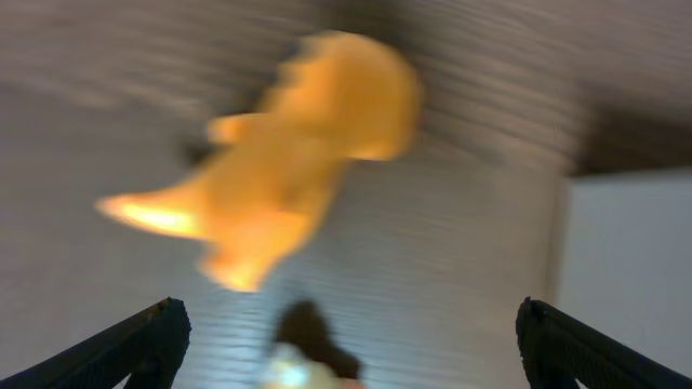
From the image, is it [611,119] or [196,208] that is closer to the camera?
[196,208]

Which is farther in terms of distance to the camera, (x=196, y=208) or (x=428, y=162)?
(x=428, y=162)

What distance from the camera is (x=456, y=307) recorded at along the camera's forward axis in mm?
227

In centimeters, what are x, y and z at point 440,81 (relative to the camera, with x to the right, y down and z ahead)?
(6.0, -7.4, 22.8)

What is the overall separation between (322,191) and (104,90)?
0.156m

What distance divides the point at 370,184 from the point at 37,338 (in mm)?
211

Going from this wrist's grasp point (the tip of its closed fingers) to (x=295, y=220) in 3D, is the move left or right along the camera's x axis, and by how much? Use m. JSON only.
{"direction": "left", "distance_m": 0.023}

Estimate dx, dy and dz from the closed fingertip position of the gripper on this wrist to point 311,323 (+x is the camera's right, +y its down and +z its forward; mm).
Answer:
(-22, 46, 120)

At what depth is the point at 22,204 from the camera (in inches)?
7.76

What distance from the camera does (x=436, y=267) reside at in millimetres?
225

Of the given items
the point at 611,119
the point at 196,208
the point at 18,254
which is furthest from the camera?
the point at 611,119

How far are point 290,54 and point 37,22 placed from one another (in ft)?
0.472

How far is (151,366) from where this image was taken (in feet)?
0.270

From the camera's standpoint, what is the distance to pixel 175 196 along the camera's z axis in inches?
6.11

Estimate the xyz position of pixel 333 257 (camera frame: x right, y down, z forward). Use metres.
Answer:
(-0.010, 0.039, 0.218)

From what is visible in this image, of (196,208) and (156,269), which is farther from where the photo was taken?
(156,269)

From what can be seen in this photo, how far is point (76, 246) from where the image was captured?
20.0 cm

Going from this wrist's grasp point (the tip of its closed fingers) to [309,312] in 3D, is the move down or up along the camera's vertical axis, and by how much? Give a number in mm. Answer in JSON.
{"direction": "down", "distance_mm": 39}

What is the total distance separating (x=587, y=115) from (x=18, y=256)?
0.365 m

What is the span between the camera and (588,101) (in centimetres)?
24.0

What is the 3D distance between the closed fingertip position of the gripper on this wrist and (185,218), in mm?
94

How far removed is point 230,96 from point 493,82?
0.555 ft

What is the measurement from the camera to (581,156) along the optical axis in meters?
0.239

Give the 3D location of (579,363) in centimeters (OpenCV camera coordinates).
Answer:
(4.7, 3.5, 7.2)

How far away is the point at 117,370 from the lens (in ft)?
0.226

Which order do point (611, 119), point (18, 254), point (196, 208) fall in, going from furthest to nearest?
point (611, 119) → point (18, 254) → point (196, 208)

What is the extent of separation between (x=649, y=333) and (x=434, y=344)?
0.156 metres
